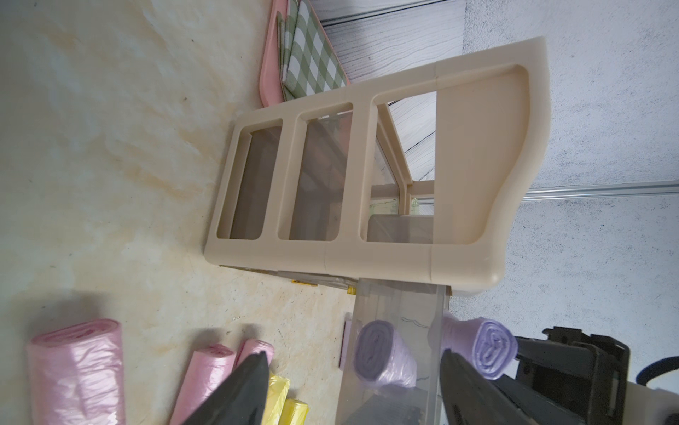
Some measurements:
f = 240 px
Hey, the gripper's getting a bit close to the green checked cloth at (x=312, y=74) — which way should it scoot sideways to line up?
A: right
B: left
B
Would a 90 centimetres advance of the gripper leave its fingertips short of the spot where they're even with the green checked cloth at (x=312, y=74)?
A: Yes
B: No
B
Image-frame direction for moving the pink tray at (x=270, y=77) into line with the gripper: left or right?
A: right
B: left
A
